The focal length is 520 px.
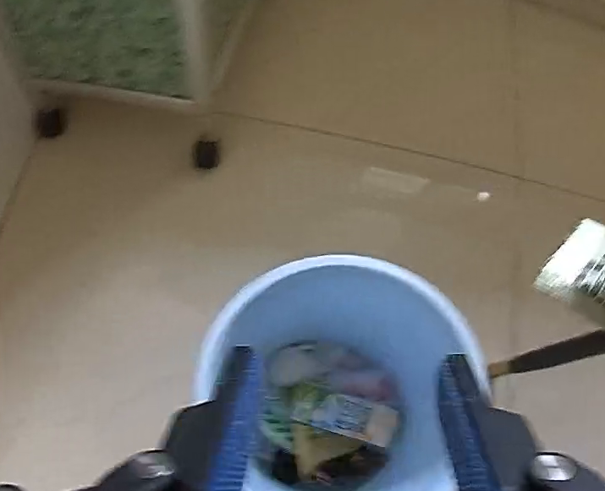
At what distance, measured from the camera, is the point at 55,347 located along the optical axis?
643 millimetres

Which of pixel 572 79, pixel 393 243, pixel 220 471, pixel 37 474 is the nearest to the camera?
pixel 220 471

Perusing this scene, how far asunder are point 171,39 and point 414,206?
0.403 meters

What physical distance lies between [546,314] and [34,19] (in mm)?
789

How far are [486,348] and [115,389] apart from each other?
48.4cm

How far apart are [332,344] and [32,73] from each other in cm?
54.6

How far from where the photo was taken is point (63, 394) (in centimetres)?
62.3

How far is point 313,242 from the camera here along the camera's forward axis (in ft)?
2.391

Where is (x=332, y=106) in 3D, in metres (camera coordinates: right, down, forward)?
(0.045, -0.214, 0.816)

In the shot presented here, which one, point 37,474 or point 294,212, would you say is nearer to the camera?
point 37,474

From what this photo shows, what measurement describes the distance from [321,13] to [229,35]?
0.900ft

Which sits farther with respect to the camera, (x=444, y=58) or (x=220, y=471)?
(x=444, y=58)

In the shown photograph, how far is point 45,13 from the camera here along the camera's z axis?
55.8cm

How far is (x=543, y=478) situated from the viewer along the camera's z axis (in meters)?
0.076

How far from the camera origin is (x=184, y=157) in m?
0.760

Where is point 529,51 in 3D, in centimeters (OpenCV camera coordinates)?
(42.0, -36.4, 90.7)

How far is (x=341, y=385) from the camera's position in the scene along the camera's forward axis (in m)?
0.597

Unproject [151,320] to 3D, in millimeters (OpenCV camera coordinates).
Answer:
(-192, 96, 670)

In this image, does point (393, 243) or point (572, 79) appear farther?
point (572, 79)

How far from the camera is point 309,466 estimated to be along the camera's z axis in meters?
0.561

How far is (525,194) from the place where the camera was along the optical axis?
786 mm

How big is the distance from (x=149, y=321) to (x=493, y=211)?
50.9cm

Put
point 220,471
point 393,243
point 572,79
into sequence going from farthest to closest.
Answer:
point 572,79 > point 393,243 > point 220,471
